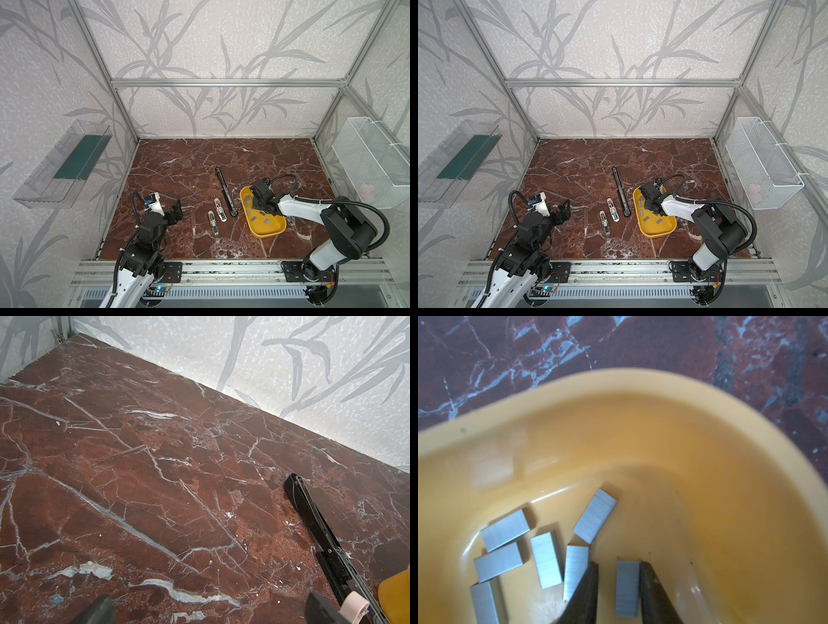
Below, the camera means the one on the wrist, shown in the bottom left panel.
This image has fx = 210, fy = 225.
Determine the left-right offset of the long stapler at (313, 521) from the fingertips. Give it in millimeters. 179 mm to the right.
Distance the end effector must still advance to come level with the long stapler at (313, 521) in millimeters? About 222 mm.
